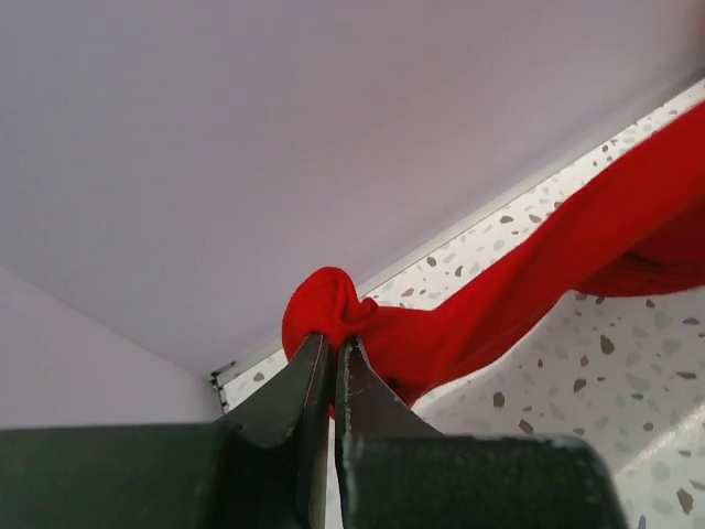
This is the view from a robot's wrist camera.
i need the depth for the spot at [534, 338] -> 21.1 inches.
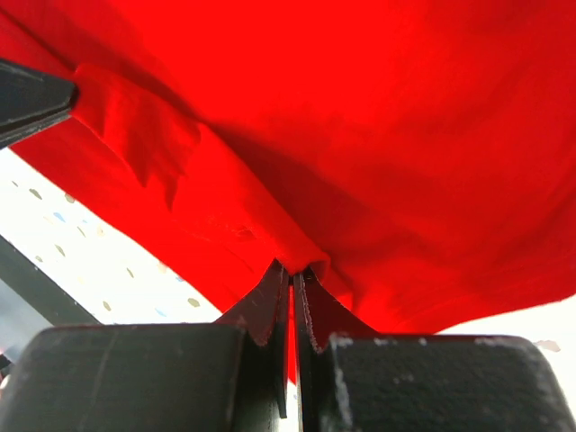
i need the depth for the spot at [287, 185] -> 7.2 inches.
